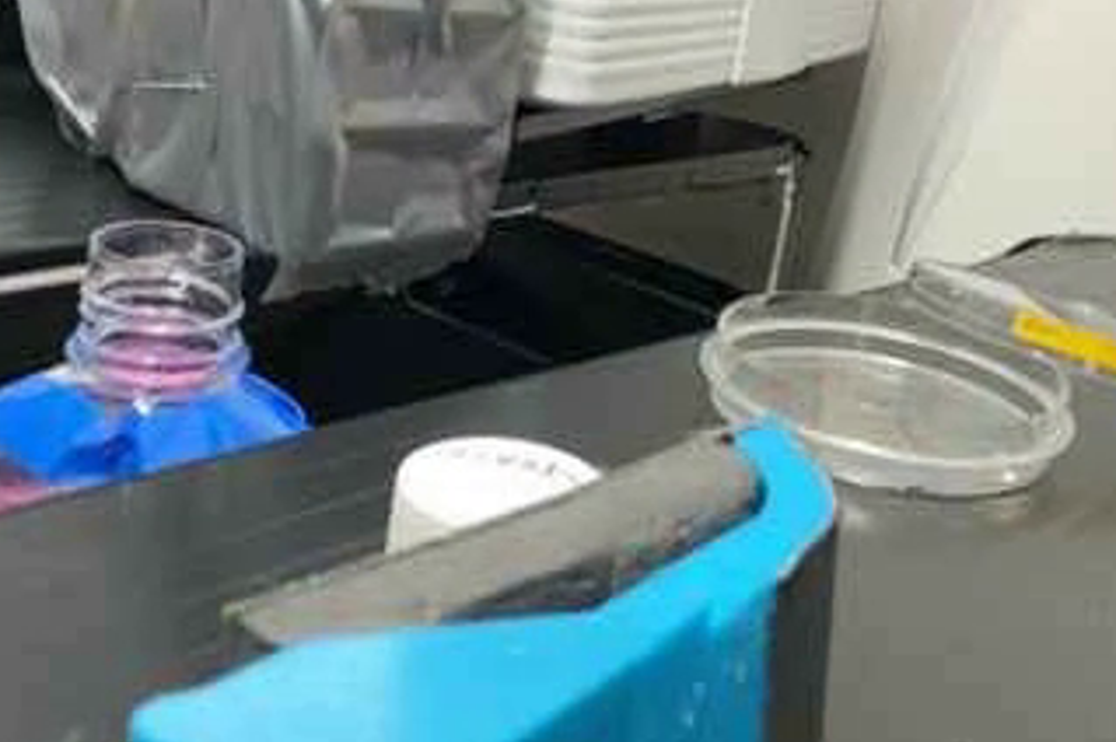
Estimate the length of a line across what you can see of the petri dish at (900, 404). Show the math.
True size: about 9.5 cm
Opposite edges: (724, 312), (1045, 469)
Size in the image = sqrt((1045 - 724)^2 + (469 - 312)^2) = 357 px
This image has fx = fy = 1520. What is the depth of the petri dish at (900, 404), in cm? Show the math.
Depth = focal length * true size / size in the image = 1520 * 9.5 / 357 = 40.4 cm
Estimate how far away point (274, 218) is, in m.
0.445
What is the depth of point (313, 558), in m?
0.281
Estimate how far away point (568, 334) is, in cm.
83.1
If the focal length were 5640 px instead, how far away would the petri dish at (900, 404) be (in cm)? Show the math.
Depth = focal length * true size / size in the image = 5640 * 9.5 / 357 = 150.1 cm
